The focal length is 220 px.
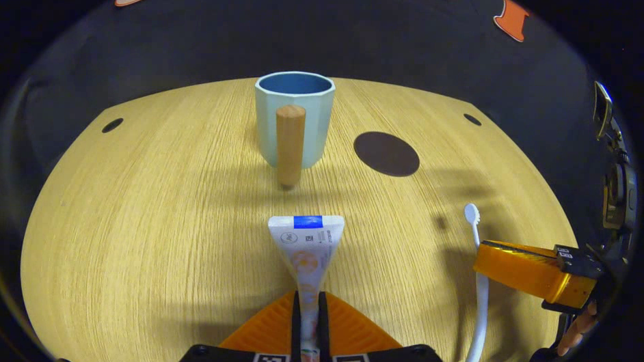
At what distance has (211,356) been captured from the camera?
0.051 meters

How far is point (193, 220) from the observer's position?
198 mm

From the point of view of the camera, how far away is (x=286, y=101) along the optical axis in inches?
7.76

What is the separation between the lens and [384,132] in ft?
1.160

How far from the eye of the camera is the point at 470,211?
188mm

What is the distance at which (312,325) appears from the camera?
0.103 metres

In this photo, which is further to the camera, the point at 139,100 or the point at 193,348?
the point at 139,100

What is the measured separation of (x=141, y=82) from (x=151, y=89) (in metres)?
0.044

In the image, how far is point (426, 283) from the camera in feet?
0.583

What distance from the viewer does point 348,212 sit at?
229 millimetres

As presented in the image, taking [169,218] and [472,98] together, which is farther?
[472,98]

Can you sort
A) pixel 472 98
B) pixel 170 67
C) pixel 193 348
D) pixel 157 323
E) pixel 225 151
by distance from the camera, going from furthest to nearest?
pixel 472 98, pixel 170 67, pixel 225 151, pixel 157 323, pixel 193 348

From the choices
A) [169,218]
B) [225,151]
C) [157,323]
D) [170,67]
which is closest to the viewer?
[157,323]

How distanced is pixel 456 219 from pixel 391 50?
1.640 ft

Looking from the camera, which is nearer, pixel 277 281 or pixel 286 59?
pixel 277 281

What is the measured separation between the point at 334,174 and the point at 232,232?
0.143 m

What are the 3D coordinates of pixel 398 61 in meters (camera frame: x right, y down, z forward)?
(0.218, -0.381, 0.497)

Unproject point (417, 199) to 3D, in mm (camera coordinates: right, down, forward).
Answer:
(121, 24, 257)

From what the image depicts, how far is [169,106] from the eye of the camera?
387 mm

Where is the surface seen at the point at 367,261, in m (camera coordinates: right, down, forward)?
(0.044, 0.086, 0.191)

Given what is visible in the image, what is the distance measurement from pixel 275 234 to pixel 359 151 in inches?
7.58

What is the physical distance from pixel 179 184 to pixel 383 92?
507mm

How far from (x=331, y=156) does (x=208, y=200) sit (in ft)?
0.549
